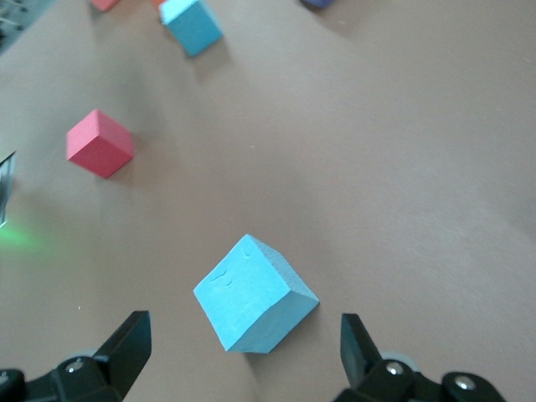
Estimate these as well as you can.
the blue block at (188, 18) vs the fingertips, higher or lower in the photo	higher
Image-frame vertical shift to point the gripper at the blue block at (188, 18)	up
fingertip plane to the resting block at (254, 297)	2.5 inches
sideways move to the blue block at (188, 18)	4.0 inches left
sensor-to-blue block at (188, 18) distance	17.8 inches
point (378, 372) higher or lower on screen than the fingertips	lower
